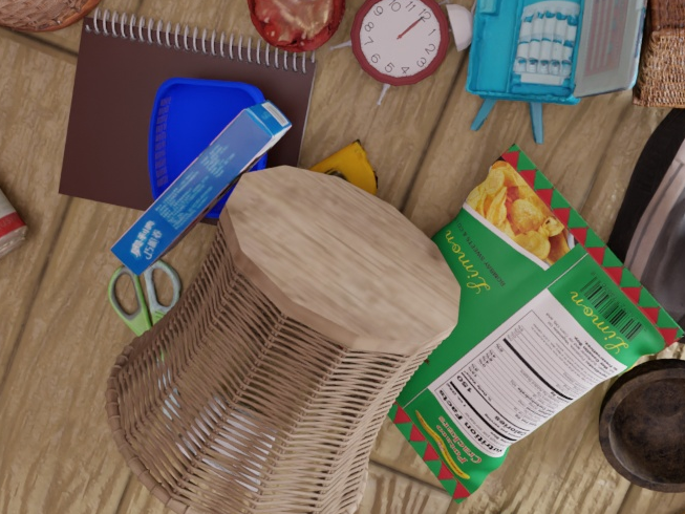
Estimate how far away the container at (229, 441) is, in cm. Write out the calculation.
Edges: (163, 411), (268, 459)
Actual size ≈ 10.0 cm
Size in pixels = sqrt((268 - 163)^2 + (459 - 411)^2) = 115 px
Focal length ≈ 960 px
Depth = focal length * actual size / size in pixels = 960 * 10.0 / 115 = 83.5 cm
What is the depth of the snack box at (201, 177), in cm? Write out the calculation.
Edges: (122, 264), (278, 108)
Actual size ≈ 17.2 cm
Size in pixels = sqrt((278 - 122)^2 + (264 - 108)^2) = 221 px
Depth = focal length * actual size / size in pixels = 960 * 17.2 / 221 = 74.7 cm
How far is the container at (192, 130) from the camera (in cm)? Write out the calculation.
Edges: (151, 194), (261, 93)
Actual size ≈ 12.8 cm
Size in pixels = sqrt((261 - 151)^2 + (194 - 93)^2) = 149 px
Depth = focal length * actual size / size in pixels = 960 * 12.8 / 149 = 82.5 cm
